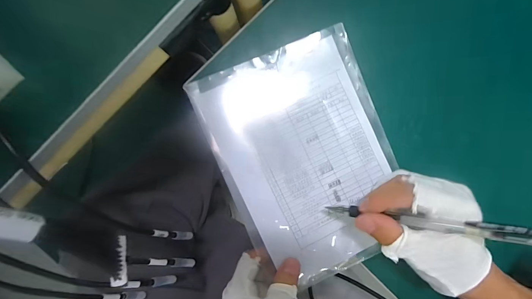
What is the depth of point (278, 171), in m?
0.29
